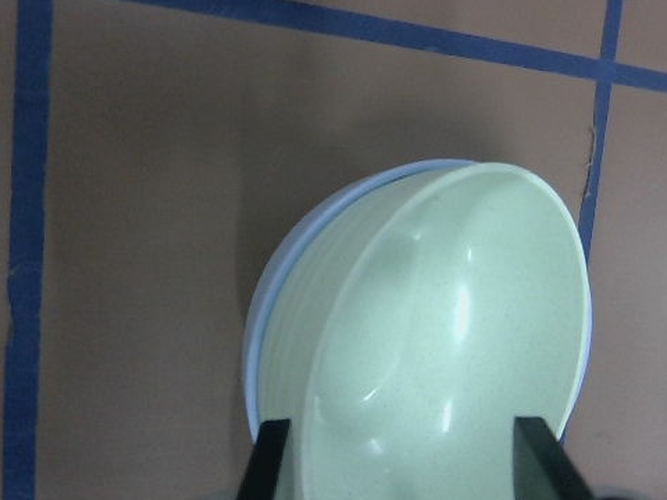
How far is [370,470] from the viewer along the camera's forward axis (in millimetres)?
245

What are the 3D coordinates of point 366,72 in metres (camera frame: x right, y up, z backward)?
(0.013, 0.069, -0.247)

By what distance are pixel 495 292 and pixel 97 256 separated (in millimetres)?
150

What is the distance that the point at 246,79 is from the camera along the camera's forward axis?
22.9 cm

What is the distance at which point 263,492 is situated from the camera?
0.12 metres

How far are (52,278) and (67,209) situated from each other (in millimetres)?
24

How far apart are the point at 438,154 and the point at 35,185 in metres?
0.15

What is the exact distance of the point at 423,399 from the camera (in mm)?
268

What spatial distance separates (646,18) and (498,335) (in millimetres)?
172

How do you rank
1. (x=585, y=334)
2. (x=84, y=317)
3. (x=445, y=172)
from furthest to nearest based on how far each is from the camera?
(x=585, y=334) > (x=84, y=317) > (x=445, y=172)

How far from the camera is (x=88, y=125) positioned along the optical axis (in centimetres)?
21.2

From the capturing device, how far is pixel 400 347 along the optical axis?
265 mm

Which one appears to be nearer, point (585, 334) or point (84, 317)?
point (84, 317)

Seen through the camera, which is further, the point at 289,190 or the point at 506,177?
the point at 289,190

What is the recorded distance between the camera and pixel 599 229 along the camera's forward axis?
0.31m

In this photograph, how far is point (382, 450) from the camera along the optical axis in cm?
25.5

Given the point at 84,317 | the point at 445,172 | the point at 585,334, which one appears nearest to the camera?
the point at 445,172

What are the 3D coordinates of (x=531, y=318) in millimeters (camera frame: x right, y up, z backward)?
(78, -27, -255)

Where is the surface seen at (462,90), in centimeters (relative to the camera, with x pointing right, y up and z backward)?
(5.4, 6.7, -26.6)

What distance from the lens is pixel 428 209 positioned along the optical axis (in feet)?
0.78

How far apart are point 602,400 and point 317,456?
0.589 ft

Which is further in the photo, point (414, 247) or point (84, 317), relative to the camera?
point (414, 247)

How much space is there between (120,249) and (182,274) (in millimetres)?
23
